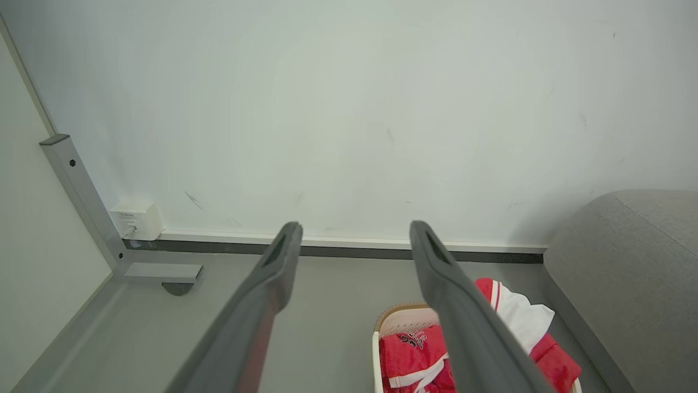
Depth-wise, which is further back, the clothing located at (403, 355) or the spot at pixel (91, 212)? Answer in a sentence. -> That would be the spot at pixel (91, 212).
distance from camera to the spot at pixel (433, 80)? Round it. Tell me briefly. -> About 0.53 m.
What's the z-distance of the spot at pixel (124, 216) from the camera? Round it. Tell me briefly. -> About 0.65 m.
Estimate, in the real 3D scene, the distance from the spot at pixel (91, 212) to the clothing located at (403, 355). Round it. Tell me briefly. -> ~0.66 m
